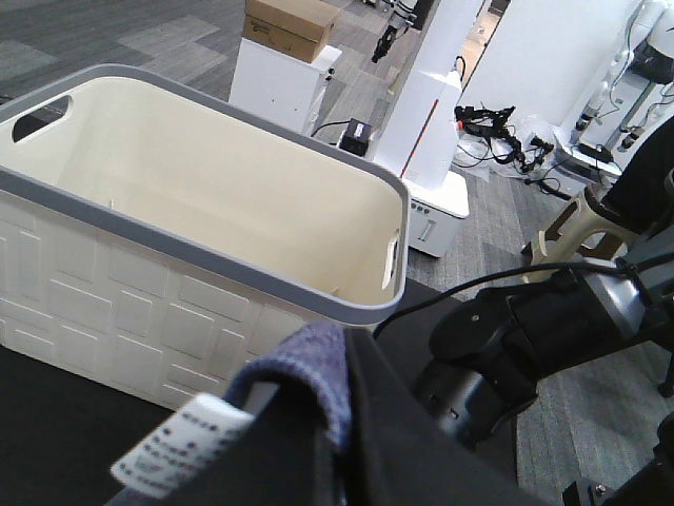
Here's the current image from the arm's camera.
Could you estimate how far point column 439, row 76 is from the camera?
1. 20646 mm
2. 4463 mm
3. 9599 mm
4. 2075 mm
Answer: 4
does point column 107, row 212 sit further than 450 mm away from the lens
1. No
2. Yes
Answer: 1
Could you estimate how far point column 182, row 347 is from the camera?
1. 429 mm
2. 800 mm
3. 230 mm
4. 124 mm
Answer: 1
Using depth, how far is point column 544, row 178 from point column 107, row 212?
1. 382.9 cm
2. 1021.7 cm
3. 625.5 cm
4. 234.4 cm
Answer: 1
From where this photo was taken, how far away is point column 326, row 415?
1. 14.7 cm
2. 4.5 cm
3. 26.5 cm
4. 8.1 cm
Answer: 4
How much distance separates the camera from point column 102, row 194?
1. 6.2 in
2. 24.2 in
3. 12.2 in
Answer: 2
